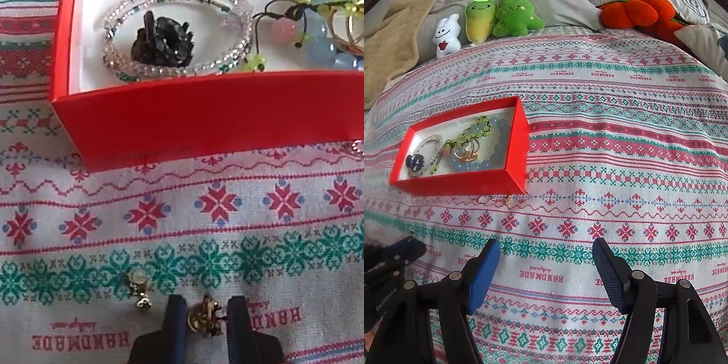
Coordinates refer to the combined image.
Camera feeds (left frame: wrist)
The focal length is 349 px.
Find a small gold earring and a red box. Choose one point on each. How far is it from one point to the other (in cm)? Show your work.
Small gold earring: pixel (201, 316), depth ≈ 13.2 cm
Red box: pixel (254, 112), depth ≈ 12.7 cm
Gap across the image ≈ 8.1 cm
Depth gap = 13.2 − 12.7 = 0.5 cm
Total distance = √(gap across the image² + depth gap²) = √(8.1² + 0.5²) = 8.1 cm
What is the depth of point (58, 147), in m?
0.15
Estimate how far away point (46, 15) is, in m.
0.17
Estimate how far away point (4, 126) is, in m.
0.15
